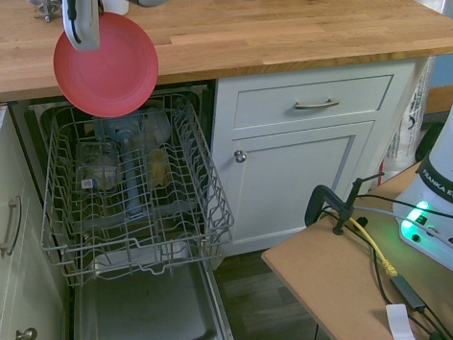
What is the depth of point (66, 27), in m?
0.51
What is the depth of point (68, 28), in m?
0.51
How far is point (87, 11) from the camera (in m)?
0.51
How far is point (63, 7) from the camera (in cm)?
50.3
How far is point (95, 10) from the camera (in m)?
0.56
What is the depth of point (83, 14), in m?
0.50
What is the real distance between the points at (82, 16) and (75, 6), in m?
0.02
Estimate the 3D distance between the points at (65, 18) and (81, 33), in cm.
2.7
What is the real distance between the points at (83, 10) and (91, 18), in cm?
3.5
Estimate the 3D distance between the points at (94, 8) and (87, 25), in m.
0.06
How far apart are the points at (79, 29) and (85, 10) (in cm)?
2.7
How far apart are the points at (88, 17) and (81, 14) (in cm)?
1.2
